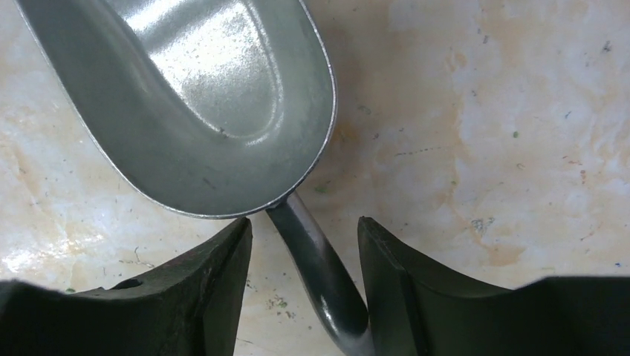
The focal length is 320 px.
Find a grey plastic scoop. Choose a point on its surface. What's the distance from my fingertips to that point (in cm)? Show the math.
Where the fingertips would meet: pixel (306, 224), depth ≈ 14.9 cm
Grey plastic scoop: pixel (197, 79), depth ≈ 13.5 cm
Ahead = object depth - fingertip depth = 13.5 - 14.9 = -1.4 cm
Right of the fingertips ≈ -4.5 cm
Down from the fingertips ≈ -6.3 cm
Total distance = √(ahead² + right² + down²) = √((-1.4)² + (-4.5)² + (-6.3)²) = 7.9 cm
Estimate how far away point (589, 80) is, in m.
0.144
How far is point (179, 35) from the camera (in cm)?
12.8
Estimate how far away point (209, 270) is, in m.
0.089
